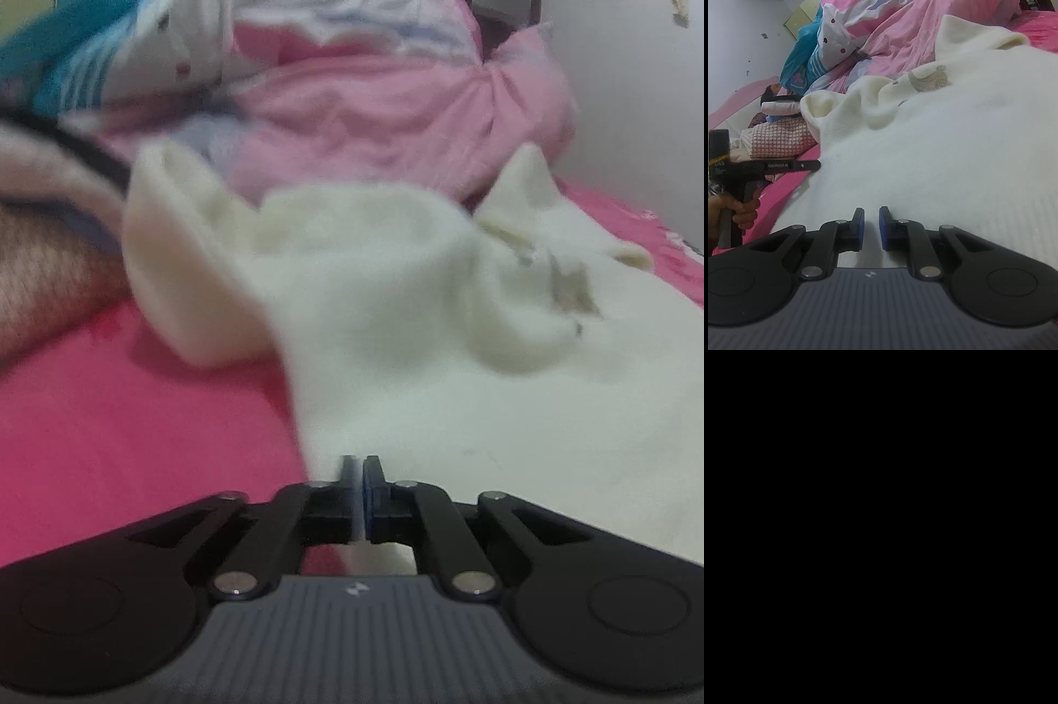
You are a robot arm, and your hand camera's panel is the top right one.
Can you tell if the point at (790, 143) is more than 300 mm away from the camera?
yes
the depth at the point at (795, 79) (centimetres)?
Somewhere near 84.3 cm.
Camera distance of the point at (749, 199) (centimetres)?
That's 24.9 cm.
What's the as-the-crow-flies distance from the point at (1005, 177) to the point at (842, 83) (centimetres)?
They're about 78.9 cm apart.
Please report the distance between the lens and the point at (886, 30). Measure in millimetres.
Somewhere near 567 mm.
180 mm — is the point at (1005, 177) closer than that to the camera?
yes
